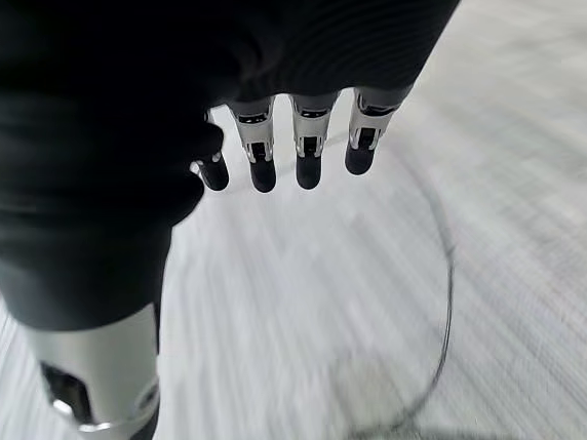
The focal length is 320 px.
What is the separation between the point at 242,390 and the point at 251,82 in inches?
27.06

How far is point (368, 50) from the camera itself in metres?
0.079

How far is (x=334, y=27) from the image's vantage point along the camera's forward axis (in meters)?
0.070

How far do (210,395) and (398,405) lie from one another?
0.377m

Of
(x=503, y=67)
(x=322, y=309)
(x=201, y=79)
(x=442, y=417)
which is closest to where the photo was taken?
(x=201, y=79)

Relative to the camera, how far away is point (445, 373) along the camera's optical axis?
1.747 ft

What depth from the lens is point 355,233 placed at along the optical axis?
75.1cm

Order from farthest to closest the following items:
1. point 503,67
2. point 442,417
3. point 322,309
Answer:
1. point 503,67
2. point 322,309
3. point 442,417

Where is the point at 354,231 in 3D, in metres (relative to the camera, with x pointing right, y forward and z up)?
(0.142, 0.755, -0.028)

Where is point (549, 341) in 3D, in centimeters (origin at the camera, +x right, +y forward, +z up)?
(39.7, 50.7, -18.8)

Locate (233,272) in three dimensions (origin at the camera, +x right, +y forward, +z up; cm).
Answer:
(-15.5, 82.7, -13.8)

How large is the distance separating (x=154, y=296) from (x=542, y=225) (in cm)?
72.3

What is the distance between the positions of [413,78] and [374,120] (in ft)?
0.172

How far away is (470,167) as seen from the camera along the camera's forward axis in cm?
73.5

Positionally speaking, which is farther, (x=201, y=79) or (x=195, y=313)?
(x=195, y=313)

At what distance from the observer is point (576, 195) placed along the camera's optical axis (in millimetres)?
620

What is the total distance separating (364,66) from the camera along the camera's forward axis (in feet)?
0.273

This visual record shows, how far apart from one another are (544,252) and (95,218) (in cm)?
71.2

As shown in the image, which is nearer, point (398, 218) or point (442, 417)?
point (442, 417)

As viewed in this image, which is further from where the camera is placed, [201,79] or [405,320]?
[405,320]

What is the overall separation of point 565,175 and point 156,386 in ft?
2.647

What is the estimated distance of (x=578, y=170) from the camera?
645mm

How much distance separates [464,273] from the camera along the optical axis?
610 mm
